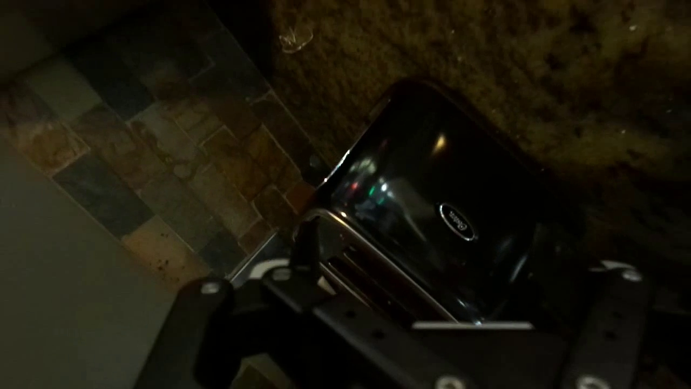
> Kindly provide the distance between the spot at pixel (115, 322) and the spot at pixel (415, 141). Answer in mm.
396 mm.
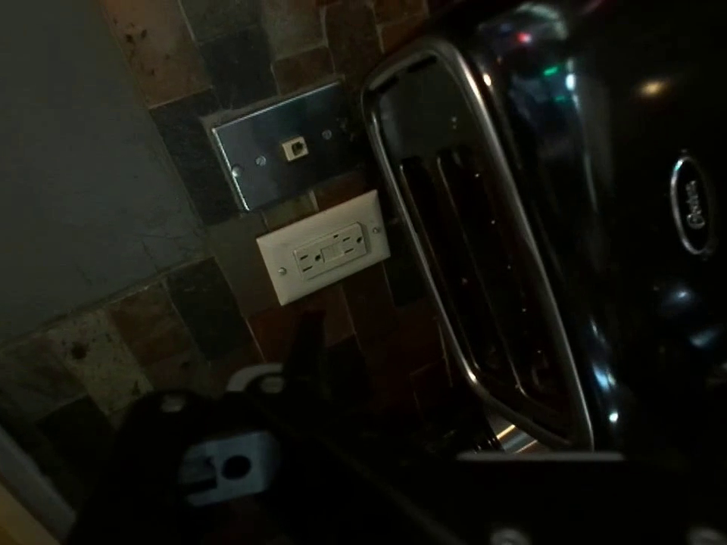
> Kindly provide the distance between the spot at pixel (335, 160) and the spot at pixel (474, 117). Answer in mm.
272 mm.
